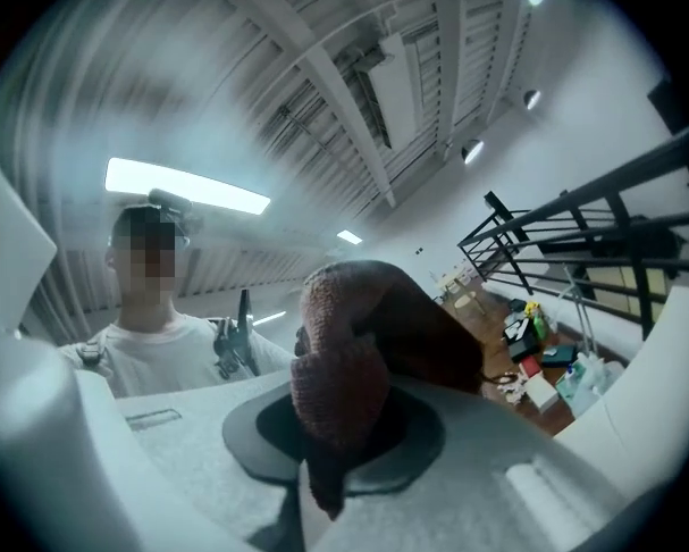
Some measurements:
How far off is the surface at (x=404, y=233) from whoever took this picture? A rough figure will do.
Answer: Approx. 427 centimetres
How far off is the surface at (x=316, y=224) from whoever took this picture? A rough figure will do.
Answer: Approx. 329 centimetres
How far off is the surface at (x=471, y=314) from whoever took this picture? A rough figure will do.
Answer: Approx. 234 centimetres
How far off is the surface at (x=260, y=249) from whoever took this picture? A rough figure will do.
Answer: Approx. 223 centimetres
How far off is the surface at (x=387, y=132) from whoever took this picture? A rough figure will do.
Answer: Approx. 183 centimetres
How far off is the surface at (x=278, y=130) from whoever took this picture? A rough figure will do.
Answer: Approx. 133 centimetres
